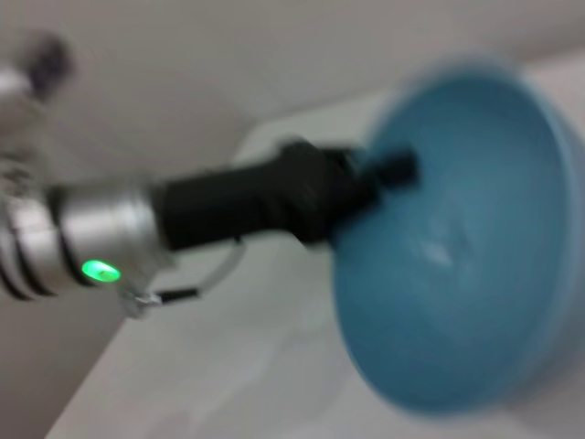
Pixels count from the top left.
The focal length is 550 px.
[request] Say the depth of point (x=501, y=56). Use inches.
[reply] 19.9 inches
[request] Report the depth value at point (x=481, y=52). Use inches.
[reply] 20.2 inches
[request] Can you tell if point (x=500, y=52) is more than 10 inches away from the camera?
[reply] Yes
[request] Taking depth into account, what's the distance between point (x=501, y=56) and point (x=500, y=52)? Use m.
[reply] 0.004 metres
